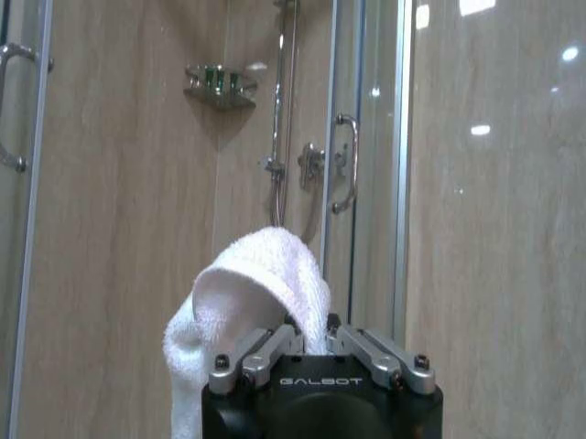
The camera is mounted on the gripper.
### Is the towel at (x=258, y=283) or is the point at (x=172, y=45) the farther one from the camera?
point at (x=172, y=45)

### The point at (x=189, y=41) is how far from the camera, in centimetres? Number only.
118.6

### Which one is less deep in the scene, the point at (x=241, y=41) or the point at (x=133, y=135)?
point at (x=133, y=135)

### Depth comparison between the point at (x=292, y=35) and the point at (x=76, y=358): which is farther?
point at (x=292, y=35)

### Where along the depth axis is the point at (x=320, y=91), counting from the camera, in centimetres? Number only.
107.9

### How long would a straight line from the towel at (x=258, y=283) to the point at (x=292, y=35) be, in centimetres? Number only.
112.4

